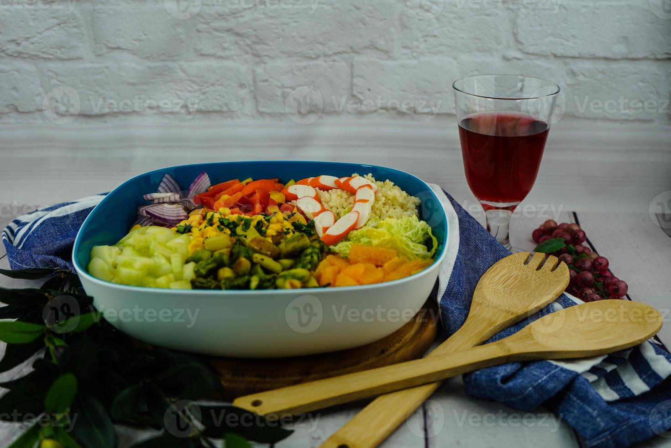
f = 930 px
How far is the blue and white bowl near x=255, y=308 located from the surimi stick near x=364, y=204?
Approximately 17.7 cm
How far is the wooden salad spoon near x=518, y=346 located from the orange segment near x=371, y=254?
Approximately 12.5 cm
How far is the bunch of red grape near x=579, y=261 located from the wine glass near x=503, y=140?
Approximately 11.9 cm
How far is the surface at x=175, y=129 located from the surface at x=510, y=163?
Approximately 37.9 cm
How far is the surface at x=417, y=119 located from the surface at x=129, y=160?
Approximately 31.3 cm
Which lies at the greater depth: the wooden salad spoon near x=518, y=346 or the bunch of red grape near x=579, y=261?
The bunch of red grape
